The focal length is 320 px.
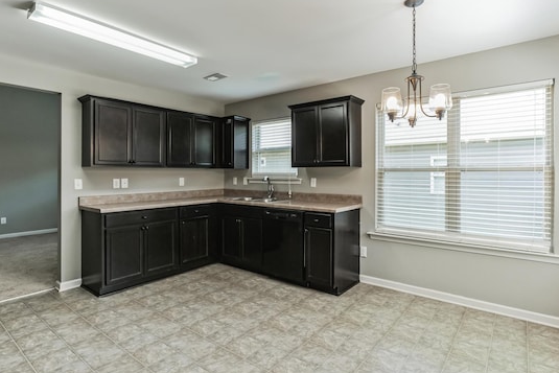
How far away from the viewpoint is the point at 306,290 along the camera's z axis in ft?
11.8

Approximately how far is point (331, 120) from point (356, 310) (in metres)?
2.08

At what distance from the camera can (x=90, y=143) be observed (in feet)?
12.2

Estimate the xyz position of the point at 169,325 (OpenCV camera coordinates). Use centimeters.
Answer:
(-93, 119, 285)

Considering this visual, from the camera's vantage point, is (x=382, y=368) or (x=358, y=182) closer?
(x=382, y=368)

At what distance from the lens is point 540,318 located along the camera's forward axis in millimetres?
2682

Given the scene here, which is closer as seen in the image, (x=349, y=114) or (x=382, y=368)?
(x=382, y=368)

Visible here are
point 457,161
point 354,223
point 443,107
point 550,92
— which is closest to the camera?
point 443,107

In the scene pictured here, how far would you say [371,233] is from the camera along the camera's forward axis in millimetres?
3711

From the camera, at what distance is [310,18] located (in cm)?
241

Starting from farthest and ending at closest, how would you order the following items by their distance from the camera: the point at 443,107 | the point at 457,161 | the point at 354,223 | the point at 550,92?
1. the point at 354,223
2. the point at 457,161
3. the point at 550,92
4. the point at 443,107

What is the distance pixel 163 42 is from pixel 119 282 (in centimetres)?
256

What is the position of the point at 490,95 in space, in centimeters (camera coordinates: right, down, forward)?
(201, -87, 287)

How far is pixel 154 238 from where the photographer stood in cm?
393

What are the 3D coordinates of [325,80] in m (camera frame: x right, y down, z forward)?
(0.60, -1.36, 4.00)

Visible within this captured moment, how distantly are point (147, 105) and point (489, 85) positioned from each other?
13.1 feet

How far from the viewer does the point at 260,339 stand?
2589 millimetres

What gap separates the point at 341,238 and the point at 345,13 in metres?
2.24

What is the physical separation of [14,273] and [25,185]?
10.2ft

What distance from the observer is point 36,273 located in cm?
438

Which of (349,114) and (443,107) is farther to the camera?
(349,114)

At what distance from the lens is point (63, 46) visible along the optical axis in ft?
9.91

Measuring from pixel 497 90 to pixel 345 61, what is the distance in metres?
1.49
